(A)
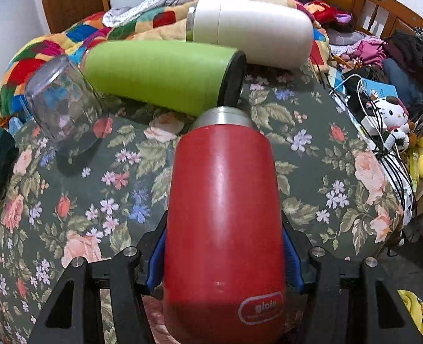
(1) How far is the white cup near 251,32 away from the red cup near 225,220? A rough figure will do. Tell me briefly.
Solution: I'd say 7 in.
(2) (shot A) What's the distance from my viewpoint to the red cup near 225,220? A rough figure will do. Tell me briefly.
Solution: Estimated at 3 in.
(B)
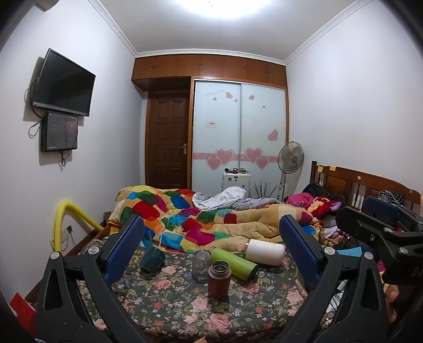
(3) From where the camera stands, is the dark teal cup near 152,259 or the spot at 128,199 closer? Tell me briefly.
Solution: It's the dark teal cup near 152,259.
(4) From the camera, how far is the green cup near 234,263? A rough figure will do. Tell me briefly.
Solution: Approximately 18 in.
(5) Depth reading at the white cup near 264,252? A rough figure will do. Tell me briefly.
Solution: Estimated at 19 in.
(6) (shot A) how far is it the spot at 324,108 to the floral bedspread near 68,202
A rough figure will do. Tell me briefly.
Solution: Looks like 11 in.
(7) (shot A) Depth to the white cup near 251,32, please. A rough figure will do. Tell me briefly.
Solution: I'd estimate 6 in.
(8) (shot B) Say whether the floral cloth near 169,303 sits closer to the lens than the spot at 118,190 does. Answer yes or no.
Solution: yes
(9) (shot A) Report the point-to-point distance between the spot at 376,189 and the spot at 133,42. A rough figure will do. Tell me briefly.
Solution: Approximately 11 in.
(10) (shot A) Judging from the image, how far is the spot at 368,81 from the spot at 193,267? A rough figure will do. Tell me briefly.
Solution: It's about 30 in.
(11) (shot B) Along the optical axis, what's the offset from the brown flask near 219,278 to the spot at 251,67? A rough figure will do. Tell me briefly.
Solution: 73 in behind.
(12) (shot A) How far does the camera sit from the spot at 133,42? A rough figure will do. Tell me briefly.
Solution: Looks like 6 in.
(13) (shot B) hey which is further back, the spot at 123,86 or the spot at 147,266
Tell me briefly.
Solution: The spot at 123,86 sits farther back.
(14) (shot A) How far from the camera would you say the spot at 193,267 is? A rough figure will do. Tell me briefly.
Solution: The spot at 193,267 sits about 3 in away.
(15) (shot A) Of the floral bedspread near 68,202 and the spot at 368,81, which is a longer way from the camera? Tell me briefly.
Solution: I think the spot at 368,81.
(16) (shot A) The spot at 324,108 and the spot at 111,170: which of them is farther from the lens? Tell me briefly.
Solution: The spot at 324,108 is farther.
